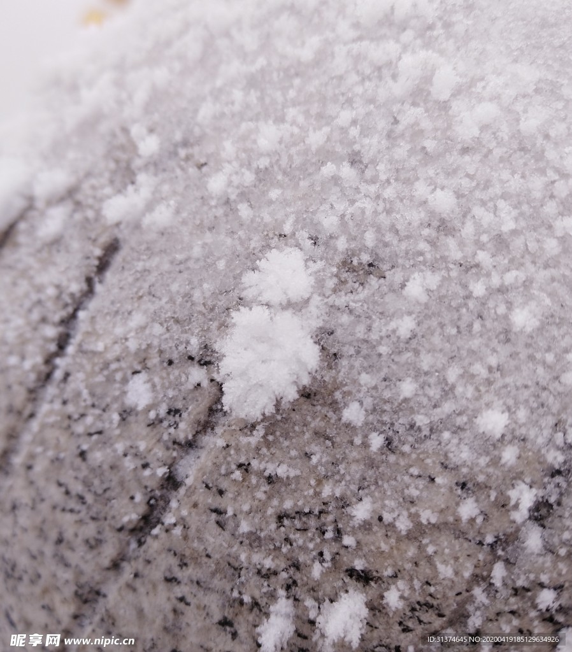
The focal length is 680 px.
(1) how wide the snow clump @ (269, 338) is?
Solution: about 1.7 cm
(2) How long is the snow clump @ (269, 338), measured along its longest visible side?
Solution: about 3.3 cm
